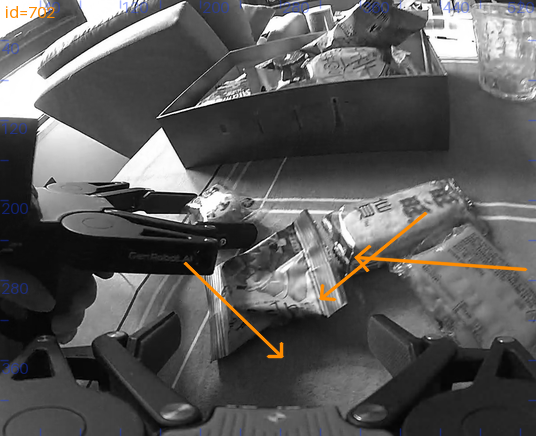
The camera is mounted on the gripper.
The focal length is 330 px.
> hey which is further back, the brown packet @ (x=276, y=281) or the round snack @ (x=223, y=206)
the round snack
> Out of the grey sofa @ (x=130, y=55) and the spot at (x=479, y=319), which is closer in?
the spot at (x=479, y=319)
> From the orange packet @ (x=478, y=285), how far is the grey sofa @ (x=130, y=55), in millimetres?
691 millimeters
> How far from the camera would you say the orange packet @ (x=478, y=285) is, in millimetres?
122 millimeters
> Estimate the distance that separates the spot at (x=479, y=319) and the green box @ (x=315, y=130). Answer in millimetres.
208 millimeters
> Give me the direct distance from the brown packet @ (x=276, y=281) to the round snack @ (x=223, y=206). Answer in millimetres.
82 millimeters
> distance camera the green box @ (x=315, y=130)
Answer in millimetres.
277 millimeters
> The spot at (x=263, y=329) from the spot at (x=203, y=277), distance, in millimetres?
68 millimeters
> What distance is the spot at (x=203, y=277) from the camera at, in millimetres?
229 millimeters
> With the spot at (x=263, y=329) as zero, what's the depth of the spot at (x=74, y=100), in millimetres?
519 millimeters
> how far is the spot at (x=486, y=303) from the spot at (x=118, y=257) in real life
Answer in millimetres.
171 millimeters
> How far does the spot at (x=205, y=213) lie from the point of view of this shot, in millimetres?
243 millimeters
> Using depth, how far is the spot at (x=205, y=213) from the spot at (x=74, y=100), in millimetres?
712 millimeters
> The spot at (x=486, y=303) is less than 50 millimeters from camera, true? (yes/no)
no
